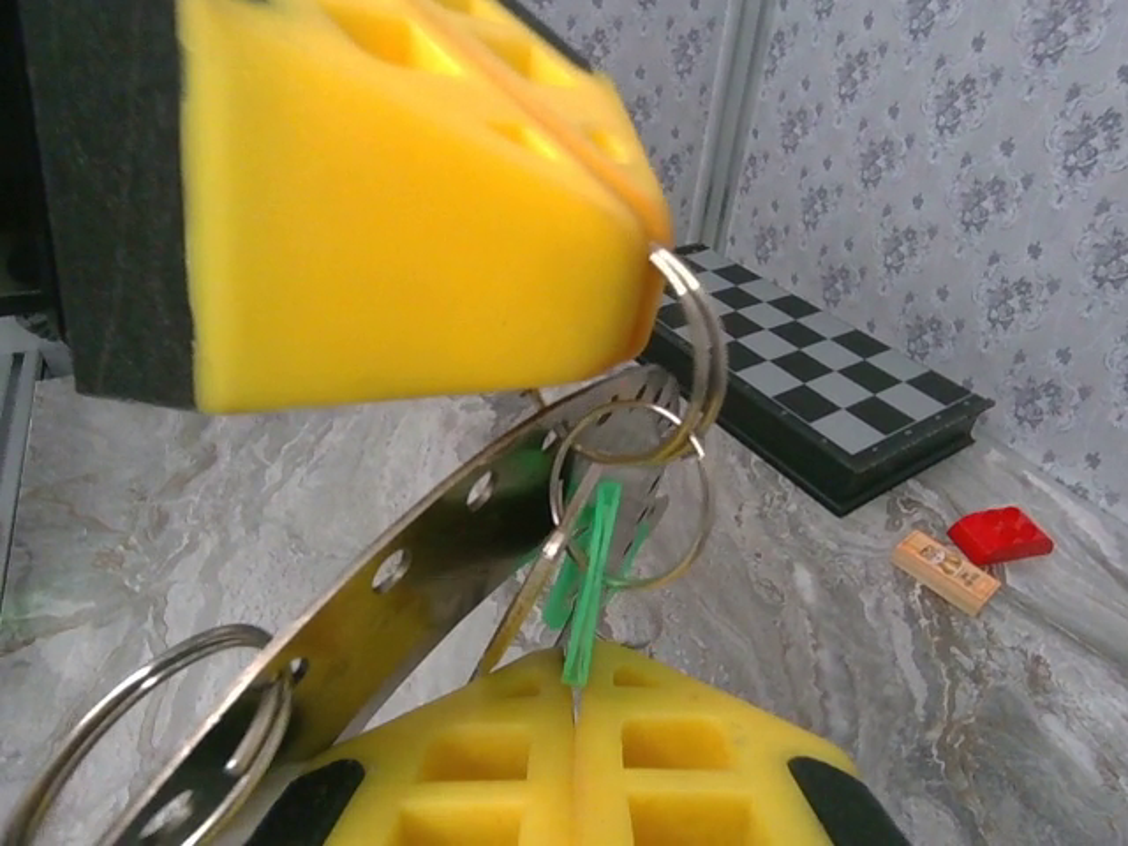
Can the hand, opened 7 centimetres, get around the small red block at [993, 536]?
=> Yes.
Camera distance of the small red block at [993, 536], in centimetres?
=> 46.5 centimetres.
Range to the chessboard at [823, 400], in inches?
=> 21.4 inches.
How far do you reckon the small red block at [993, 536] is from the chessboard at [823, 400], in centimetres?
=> 15.1 centimetres.
